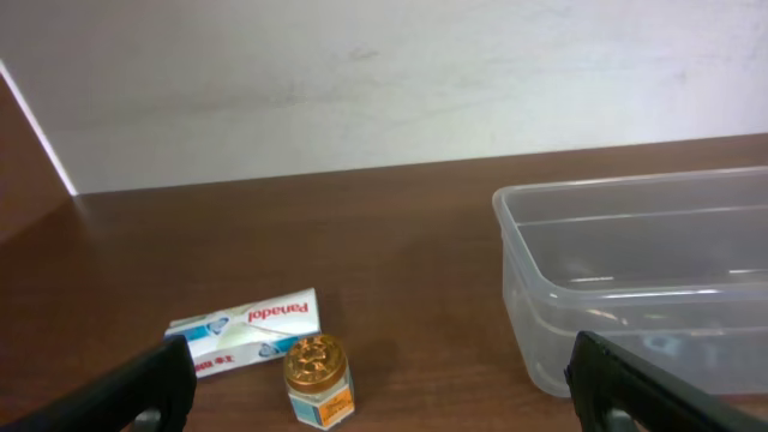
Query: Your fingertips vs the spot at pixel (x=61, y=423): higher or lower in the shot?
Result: higher
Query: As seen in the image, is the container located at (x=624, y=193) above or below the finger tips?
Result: above
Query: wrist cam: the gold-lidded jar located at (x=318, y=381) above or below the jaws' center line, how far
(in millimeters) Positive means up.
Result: -118
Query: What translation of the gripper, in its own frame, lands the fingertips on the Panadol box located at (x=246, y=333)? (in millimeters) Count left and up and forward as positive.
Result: (+106, -139, +158)
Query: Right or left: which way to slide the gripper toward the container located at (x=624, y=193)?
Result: right
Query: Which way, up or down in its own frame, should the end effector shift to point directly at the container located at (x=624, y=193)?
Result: down
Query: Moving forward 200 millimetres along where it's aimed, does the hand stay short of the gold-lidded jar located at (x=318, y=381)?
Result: no
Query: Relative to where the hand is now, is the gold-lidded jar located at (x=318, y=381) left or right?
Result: left
